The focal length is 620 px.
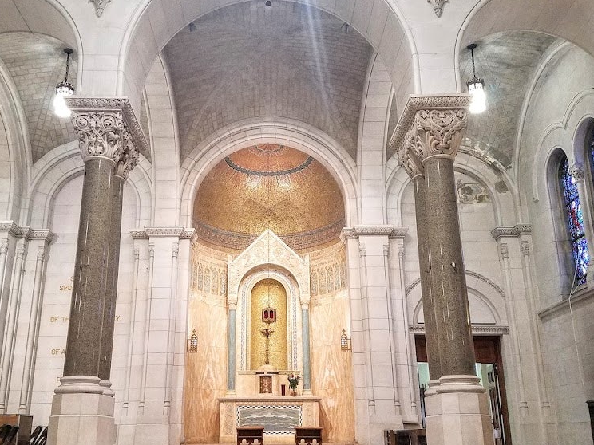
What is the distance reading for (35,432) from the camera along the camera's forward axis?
12.2 m

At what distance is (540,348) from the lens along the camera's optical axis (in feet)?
46.9

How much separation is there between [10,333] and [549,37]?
13527 mm

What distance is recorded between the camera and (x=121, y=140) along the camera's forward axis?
9.07 meters

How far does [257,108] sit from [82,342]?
9201 millimetres

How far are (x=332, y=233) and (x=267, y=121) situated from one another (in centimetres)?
401

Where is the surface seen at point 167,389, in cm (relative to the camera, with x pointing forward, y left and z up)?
(1363, 286, -369)

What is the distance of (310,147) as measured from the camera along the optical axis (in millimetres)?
16136

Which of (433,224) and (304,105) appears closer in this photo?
(433,224)

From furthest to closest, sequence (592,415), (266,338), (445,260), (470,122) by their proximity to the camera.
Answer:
(266,338)
(470,122)
(592,415)
(445,260)

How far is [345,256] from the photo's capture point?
56.1ft

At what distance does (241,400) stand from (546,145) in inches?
381

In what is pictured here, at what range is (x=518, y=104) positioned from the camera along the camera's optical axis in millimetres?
15064

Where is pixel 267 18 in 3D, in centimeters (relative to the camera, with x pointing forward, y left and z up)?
(1367, 66, 447)

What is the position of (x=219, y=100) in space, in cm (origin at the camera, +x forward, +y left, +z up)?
(1531, 192, 300)

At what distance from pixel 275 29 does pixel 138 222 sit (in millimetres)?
5730

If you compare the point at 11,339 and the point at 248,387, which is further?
the point at 248,387

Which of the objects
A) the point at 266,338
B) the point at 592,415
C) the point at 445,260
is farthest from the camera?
the point at 266,338

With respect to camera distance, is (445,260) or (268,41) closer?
(445,260)

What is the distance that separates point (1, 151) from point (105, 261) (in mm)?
7768

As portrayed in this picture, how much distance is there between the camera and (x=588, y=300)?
1250cm

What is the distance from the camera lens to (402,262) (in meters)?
15.2

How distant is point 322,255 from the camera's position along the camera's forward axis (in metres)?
18.4
